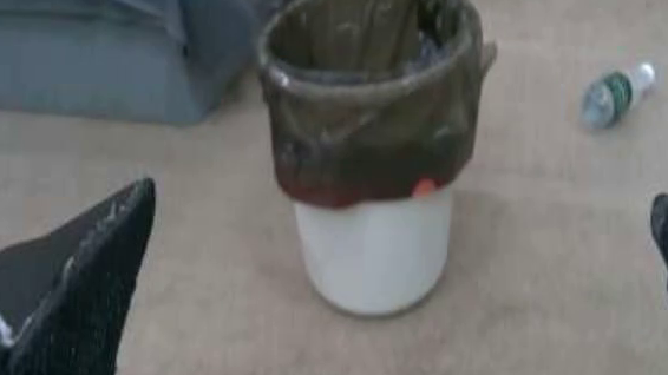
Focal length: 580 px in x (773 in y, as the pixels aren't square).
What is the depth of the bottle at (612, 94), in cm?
101.0
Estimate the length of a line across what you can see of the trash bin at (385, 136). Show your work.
Real size: about 22.3 cm
Edge pixels: (273, 154), (475, 123)
Size in the image = sqrt((475 - 273)^2 + (154 - 123)^2) = 204 px
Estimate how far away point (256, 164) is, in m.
0.98
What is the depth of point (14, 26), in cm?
109.2
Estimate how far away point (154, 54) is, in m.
1.03
